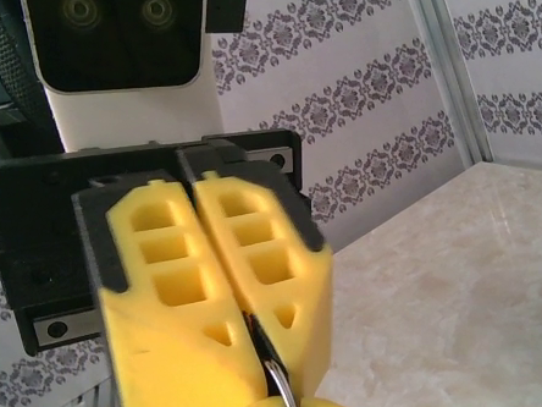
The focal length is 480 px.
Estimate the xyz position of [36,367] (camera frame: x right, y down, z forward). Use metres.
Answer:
(-0.362, 0.252, 0.735)

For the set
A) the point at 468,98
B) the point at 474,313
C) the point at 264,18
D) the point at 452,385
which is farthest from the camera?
the point at 468,98

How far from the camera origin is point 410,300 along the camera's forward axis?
58.2 cm

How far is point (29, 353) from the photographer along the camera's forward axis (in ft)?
0.515

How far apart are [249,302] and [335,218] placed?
743 millimetres

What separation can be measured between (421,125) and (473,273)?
357 millimetres

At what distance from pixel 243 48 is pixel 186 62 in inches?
24.84

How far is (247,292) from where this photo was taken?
0.102 metres

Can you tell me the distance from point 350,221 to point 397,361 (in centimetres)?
37.3

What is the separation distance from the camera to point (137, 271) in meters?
0.103

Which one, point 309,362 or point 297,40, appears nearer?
point 309,362

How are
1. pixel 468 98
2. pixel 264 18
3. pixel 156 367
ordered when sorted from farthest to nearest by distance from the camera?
pixel 468 98, pixel 264 18, pixel 156 367

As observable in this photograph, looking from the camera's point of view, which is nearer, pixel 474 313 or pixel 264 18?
pixel 474 313

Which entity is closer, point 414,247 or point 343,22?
point 414,247

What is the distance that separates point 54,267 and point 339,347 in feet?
1.542

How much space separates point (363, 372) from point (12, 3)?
45.5 cm

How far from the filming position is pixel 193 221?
0.118 m

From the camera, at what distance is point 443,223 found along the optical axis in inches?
27.95

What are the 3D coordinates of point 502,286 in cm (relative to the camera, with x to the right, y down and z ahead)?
(26.1, 9.3, 52.3)

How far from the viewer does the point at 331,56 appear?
0.782m

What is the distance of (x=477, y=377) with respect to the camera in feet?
1.405

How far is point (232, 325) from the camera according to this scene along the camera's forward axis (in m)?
0.095

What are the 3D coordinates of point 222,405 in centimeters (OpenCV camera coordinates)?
(-0.9, 3.9, 9.1)
